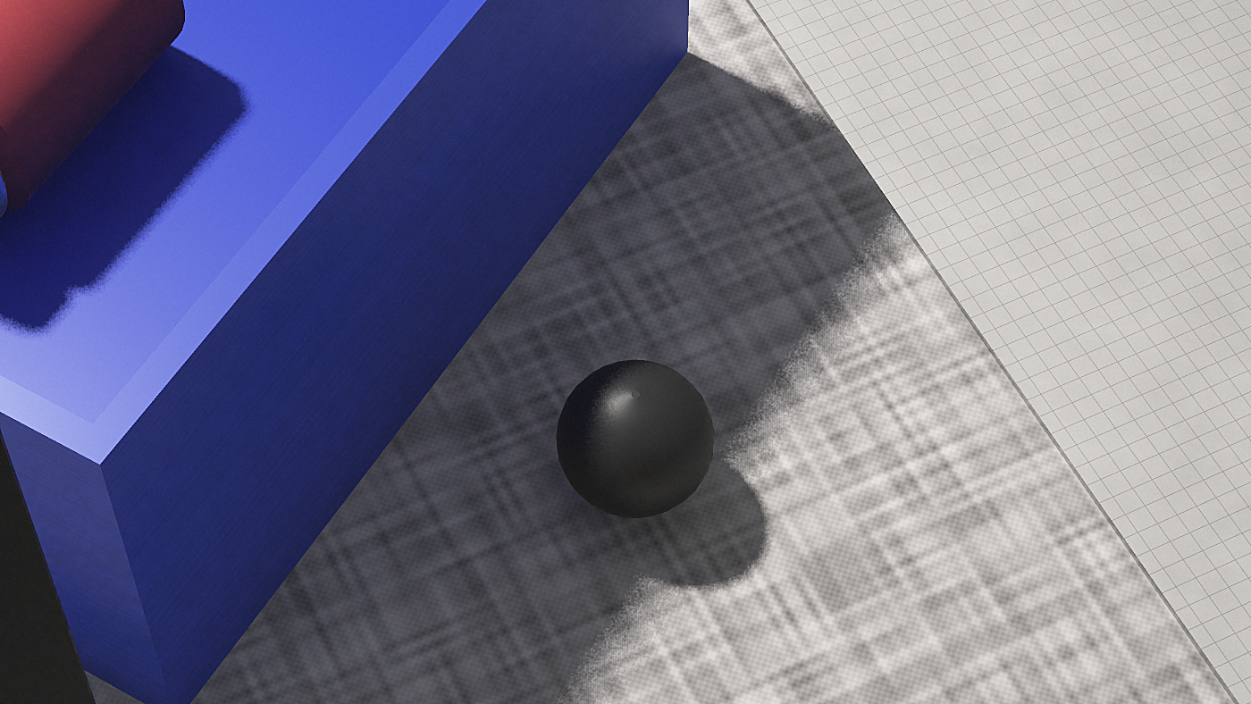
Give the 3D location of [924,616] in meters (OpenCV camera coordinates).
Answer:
(0.077, 0.068, 0.693)

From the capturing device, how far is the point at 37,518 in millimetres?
621

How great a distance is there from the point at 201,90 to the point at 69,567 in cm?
20.3

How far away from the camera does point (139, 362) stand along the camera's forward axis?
0.735 meters

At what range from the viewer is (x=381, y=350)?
0.691 meters

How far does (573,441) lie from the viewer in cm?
68.6

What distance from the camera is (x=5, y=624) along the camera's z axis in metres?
0.426

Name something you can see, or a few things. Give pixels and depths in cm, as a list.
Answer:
- ball (635,439): 67.9 cm

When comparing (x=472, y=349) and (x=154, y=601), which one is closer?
(x=154, y=601)

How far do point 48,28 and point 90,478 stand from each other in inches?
7.58

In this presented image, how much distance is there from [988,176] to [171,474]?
100.9 centimetres

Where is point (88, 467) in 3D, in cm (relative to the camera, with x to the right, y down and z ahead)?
(-11.7, 2.5, 58.2)

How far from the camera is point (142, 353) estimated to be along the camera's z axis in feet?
2.418

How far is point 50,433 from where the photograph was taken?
0.582 m

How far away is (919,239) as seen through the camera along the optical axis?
1533 millimetres

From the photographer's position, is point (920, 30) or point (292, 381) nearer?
point (292, 381)

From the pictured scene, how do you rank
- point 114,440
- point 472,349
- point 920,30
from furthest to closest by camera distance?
1. point 920,30
2. point 472,349
3. point 114,440

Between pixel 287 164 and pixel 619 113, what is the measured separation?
0.097 meters
